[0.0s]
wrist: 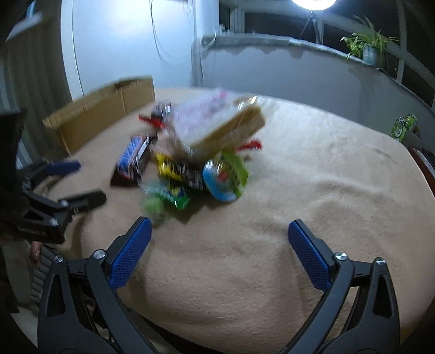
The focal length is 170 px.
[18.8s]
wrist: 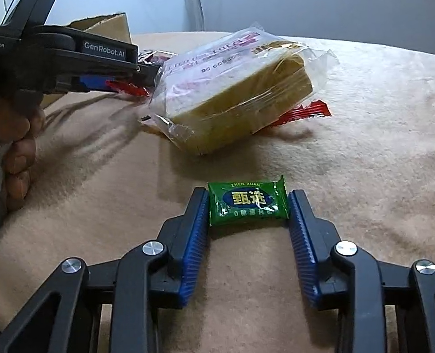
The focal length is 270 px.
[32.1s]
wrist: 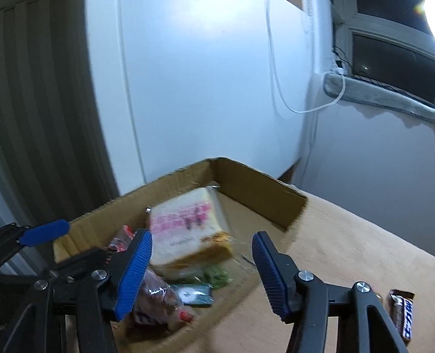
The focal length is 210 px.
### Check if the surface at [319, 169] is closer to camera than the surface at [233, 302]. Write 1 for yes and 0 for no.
0

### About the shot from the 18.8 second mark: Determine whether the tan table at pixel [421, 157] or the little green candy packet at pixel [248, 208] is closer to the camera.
little green candy packet

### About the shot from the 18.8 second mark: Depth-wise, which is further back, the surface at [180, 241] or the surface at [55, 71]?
surface at [55, 71]

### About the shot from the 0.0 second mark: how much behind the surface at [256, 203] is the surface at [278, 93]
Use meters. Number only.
0.552

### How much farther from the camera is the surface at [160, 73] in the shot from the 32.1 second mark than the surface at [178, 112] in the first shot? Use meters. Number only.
0.038

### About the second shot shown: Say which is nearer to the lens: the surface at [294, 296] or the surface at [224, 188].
surface at [294, 296]

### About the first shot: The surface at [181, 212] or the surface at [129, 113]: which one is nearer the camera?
surface at [181, 212]

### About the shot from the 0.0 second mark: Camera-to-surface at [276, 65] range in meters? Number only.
0.613

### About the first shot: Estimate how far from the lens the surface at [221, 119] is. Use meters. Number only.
0.153

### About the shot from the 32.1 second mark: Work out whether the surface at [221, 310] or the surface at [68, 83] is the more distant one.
surface at [68, 83]

